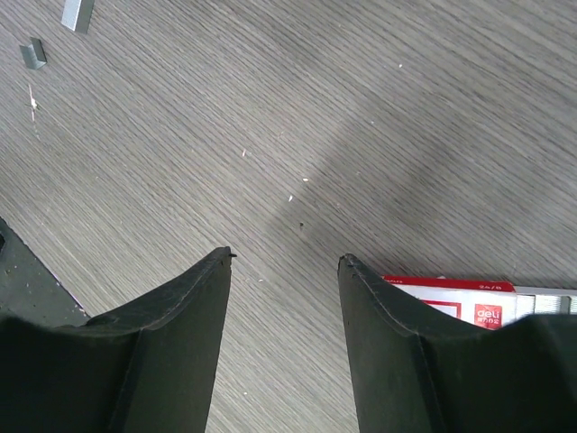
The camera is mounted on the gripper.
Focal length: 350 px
Need depth of the red-and-white staple box at (468, 302) from the camera.
Relative to the camera, the red-and-white staple box at (468, 302) sits at a depth of 0.145 meters.
Estimate the camera's range to the spot at (91, 189).
The camera is separated from the spot at (91, 189) by 0.233 meters.
i need the depth for the spot at (60, 144)
The spot at (60, 144) has a depth from the camera of 0.237 meters.
Farther one, the spot at (164, 375) or the spot at (441, 349)?
From the camera's viewpoint, the farther of the spot at (164, 375) and the spot at (441, 349) is the spot at (164, 375).
Estimate the distance that separates the spot at (451, 216) and the red-and-white staple box at (468, 302).
Measured in 3D, the distance from the spot at (451, 216) to the red-and-white staple box at (468, 302) is 0.037 meters.
